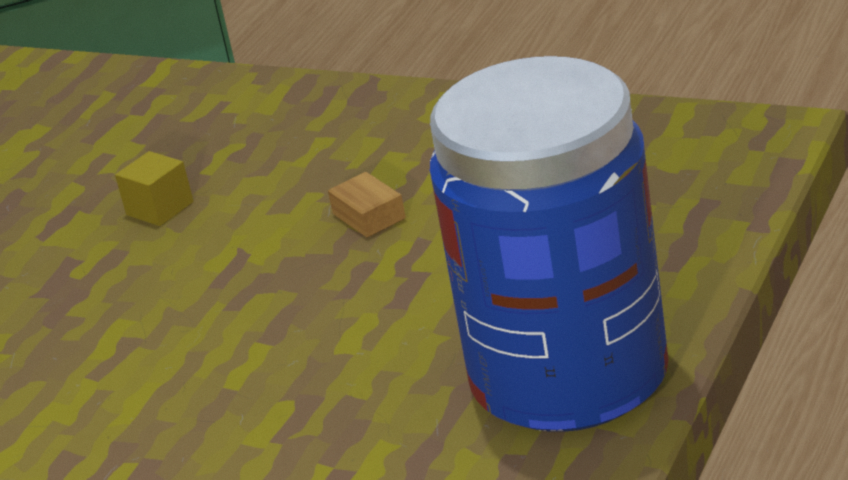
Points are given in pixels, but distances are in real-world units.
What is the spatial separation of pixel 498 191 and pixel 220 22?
64.73 inches

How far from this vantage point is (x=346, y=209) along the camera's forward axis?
0.854 meters

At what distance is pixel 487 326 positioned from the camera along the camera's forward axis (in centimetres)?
69.9

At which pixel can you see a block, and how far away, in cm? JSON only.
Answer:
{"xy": [366, 204], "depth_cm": 84.6}

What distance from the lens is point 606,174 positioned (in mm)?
668

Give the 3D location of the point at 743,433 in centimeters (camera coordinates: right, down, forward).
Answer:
(33.2, 20.1, 208.0)

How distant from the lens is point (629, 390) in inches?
27.97

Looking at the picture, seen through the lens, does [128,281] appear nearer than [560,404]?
No

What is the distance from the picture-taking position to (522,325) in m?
0.690

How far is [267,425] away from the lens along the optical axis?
75.1 centimetres

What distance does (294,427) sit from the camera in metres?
0.747

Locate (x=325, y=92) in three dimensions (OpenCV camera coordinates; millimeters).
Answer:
(-47, -71, 965)

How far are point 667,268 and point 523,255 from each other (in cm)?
13.9

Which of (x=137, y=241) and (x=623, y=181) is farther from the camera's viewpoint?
(x=137, y=241)

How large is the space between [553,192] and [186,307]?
0.725 feet

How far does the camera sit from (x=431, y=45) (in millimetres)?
2922

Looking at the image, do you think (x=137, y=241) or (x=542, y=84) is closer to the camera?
(x=542, y=84)

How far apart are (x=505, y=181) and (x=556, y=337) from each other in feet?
0.207
